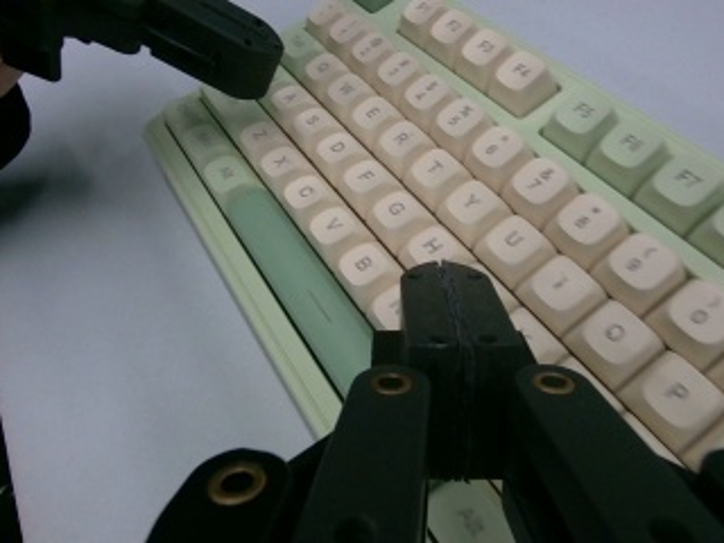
Estimate the distance between the camera and the spot at (152, 62). Answer: I'd say 294 mm.
Estimate the distance between the camera and the spot at (197, 338). Answer: That's 186 mm.
Length of the straight line joining the spot at (150, 292) and the spot at (197, 338)? Answer: I get 33 mm.
